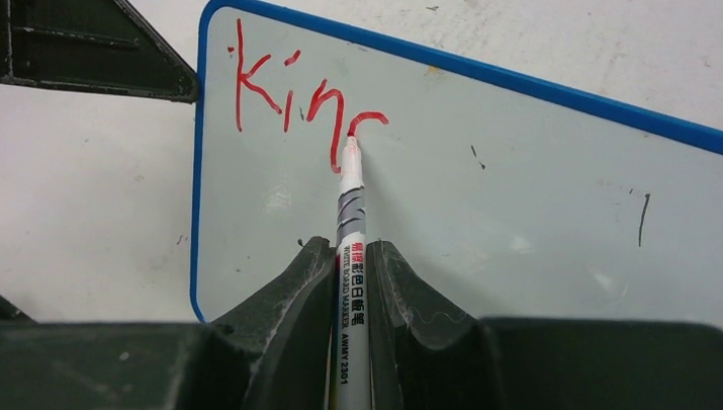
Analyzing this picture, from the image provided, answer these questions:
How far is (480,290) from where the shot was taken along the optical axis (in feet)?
0.59

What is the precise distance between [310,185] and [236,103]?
60mm

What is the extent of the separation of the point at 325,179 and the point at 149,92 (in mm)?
102

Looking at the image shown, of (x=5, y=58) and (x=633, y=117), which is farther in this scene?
(x=5, y=58)

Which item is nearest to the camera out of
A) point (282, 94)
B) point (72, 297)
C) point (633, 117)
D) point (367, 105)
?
point (633, 117)

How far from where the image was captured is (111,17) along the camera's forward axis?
0.663 feet

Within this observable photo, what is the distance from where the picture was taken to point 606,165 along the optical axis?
143 mm

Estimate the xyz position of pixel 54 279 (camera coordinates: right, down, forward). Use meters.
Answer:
(-0.255, 0.062, 0.362)

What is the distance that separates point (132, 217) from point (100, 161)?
3.18 inches

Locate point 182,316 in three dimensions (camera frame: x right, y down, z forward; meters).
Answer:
(-0.134, 0.083, 0.329)

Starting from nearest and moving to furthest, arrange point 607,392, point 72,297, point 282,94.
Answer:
point 607,392
point 282,94
point 72,297

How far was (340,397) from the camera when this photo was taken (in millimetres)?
105

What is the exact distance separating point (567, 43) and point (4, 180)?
546 millimetres

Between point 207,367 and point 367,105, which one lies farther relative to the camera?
point 367,105

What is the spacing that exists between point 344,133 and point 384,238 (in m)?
0.05

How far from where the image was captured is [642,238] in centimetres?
14.4

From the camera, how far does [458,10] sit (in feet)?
1.39

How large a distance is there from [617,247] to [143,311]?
32.2 centimetres

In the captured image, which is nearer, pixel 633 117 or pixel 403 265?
pixel 403 265

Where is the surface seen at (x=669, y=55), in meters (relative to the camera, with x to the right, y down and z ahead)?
(0.258, -0.125, 0.361)

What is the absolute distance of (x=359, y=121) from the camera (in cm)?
18.8

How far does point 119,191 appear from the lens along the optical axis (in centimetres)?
39.2

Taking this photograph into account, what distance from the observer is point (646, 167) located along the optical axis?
13.7cm
